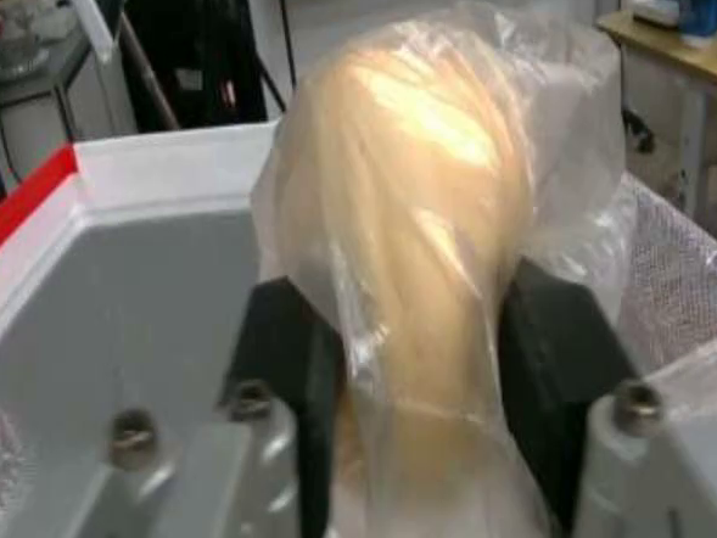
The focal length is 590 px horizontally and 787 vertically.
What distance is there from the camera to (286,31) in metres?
2.42

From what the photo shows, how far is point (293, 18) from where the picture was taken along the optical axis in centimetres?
247.0

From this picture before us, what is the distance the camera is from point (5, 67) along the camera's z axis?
4.908ft

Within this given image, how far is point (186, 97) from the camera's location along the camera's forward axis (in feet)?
8.28

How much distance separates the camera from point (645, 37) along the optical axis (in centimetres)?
132.3

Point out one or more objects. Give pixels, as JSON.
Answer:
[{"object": "wrapped bun", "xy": [412, 218]}]

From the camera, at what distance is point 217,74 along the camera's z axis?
77.68 inches

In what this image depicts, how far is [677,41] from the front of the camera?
1.28 m
